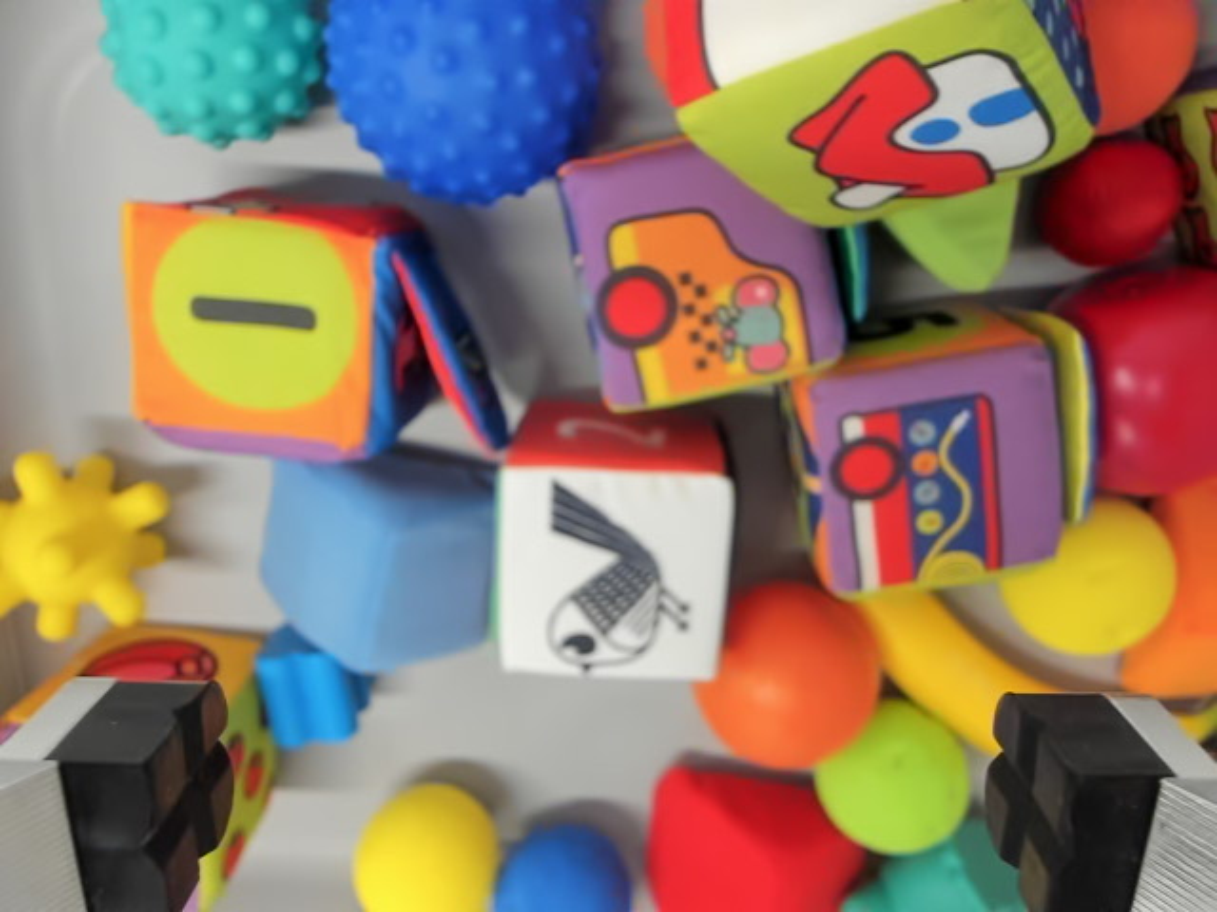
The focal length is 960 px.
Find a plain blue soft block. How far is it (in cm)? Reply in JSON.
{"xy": [377, 546], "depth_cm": 35.8}
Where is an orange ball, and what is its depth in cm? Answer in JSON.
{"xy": [792, 694], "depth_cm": 35.8}
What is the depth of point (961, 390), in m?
0.31
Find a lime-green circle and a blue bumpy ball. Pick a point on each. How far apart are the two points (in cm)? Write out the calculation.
Lime-green circle: pixel (894, 789), depth ≈ 38.3 cm
Blue bumpy ball: pixel (466, 94), depth ≈ 28.3 cm
Offset in the image plane ≈ 28.3 cm
Depth offset = 38.3 − 28.3 = 10.0 cm
Total distance = √(offset in the image plane² + depth offset²) = √(28.3² + 10.0²) = 30.0 cm
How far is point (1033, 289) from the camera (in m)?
0.37
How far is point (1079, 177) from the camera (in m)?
0.34
